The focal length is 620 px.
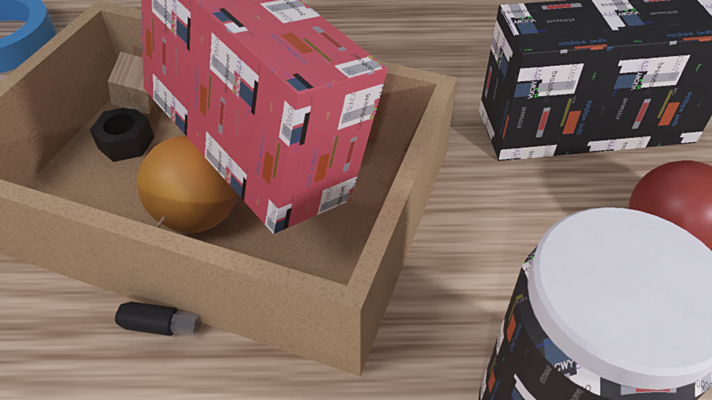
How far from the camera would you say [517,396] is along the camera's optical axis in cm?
27.8

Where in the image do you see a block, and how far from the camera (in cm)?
(129, 84), 46.7 cm

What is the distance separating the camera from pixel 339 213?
1.457 feet

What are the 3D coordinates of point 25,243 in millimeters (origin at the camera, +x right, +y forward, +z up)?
(-214, 397, -28)

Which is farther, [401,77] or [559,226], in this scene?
[401,77]

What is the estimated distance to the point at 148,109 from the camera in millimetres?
489

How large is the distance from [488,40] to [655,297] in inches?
15.82

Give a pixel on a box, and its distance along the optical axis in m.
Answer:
[597,76], 0.429 m

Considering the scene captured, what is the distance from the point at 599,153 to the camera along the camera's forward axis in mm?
488

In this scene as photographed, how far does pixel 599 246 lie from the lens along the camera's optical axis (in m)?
0.253

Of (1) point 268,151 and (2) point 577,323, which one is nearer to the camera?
(2) point 577,323

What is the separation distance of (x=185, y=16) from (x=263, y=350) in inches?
7.97

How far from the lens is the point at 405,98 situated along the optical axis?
44.6 cm

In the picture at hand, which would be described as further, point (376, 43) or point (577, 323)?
point (376, 43)

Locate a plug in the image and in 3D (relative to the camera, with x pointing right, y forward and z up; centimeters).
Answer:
[156, 319], at (-12.2, 37.5, -7.3)

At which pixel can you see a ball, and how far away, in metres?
[679,197], 0.377 metres

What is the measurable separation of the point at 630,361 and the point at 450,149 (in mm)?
290

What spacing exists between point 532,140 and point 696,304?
0.249m

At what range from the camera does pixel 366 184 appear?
463 mm

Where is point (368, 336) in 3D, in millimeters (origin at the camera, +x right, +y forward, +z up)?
(7, 353, -78)

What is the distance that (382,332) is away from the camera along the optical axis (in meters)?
0.384
